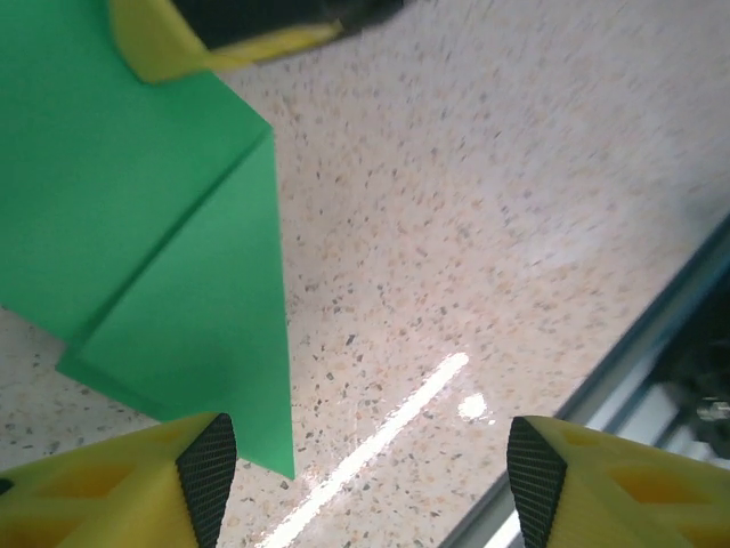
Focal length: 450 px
front-most of the surface at [444, 385], the rail @ [639, 377] - The surface at [444, 385].
deeper object, the surface at [107, 224] vs the surface at [483, 343] - The surface at [483, 343].
camera-to-surface at [81, 325] distance - 5.3 inches.
nearest pick (the surface at [211, 416], the surface at [87, 357]) - The surface at [211, 416].
the surface at [629, 129] camera range - 10.8 inches.
the rail @ [639, 377] → the surface at [444, 385] length - 4.9 inches.
